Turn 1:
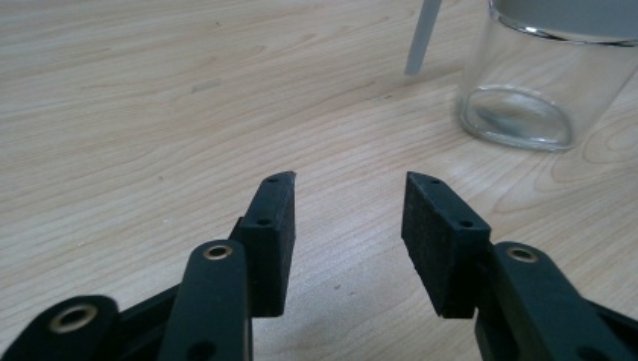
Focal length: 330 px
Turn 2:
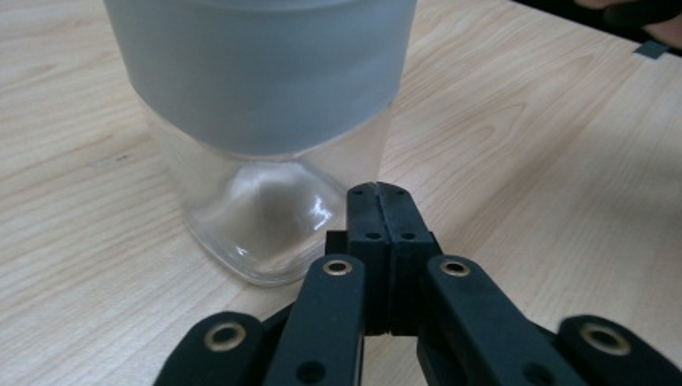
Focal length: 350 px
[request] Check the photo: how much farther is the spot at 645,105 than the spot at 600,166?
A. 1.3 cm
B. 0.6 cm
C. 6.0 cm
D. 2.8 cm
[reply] C. 6.0 cm
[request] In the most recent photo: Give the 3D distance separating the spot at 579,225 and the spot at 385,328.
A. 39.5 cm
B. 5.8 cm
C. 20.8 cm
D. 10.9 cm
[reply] C. 20.8 cm
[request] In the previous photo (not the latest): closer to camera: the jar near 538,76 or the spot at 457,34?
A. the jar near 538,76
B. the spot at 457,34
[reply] A. the jar near 538,76
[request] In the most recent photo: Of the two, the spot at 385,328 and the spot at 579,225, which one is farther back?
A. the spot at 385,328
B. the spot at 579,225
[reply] B. the spot at 579,225
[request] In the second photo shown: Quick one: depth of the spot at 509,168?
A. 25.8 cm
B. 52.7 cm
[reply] A. 25.8 cm
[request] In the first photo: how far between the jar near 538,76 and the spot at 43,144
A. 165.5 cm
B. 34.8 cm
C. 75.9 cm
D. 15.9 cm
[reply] B. 34.8 cm
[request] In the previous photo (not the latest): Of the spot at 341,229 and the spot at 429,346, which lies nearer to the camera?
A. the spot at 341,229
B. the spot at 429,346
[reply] B. the spot at 429,346
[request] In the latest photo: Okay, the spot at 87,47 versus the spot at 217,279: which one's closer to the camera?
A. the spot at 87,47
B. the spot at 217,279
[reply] B. the spot at 217,279
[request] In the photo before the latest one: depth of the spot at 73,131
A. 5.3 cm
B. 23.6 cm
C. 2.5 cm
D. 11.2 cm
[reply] B. 23.6 cm
